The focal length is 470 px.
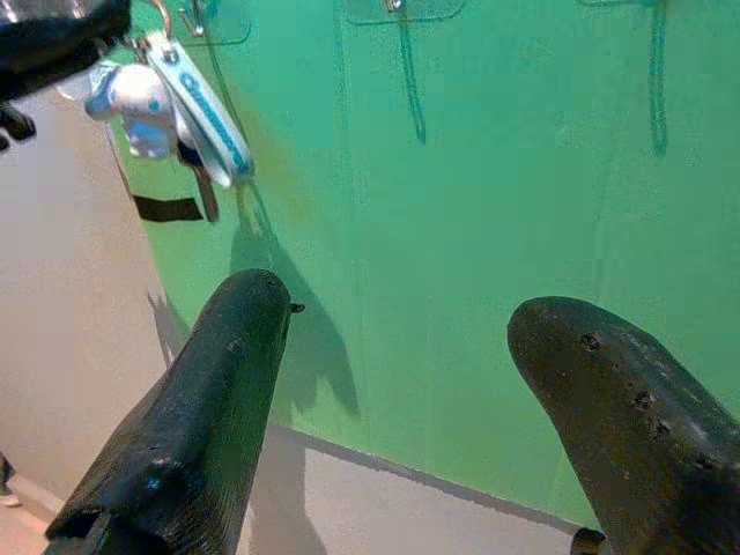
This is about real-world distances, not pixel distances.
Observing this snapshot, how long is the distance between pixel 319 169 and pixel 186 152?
0.067 m

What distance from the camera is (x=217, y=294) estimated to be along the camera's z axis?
0.090 m

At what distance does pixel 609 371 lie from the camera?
7.1 centimetres

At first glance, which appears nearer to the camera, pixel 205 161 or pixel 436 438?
pixel 205 161

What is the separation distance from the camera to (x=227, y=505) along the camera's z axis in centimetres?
6.5

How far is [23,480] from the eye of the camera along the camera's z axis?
915 mm

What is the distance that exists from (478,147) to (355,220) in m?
0.080

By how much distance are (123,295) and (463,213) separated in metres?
0.322

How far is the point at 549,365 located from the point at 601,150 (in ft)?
0.450

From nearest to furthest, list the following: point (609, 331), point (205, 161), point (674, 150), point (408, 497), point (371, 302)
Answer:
point (609, 331) → point (674, 150) → point (205, 161) → point (371, 302) → point (408, 497)

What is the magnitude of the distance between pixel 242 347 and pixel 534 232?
0.585 ft

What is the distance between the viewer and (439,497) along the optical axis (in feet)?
1.155

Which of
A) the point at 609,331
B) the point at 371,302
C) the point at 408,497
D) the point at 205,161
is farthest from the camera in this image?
the point at 408,497

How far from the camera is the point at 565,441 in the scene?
0.086m

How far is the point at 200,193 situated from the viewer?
0.993 ft

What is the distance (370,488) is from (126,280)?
0.269 m

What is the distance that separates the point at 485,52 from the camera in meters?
0.192

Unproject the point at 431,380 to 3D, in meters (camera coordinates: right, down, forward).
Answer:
(0.038, 0.068, 0.293)

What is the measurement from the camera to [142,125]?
21.0 centimetres

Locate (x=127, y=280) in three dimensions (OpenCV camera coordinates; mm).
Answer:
(-204, 7, 395)

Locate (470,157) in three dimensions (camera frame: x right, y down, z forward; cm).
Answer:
(4.6, -5.2, 21.6)

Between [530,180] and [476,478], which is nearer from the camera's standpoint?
[530,180]

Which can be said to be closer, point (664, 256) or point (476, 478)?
point (664, 256)
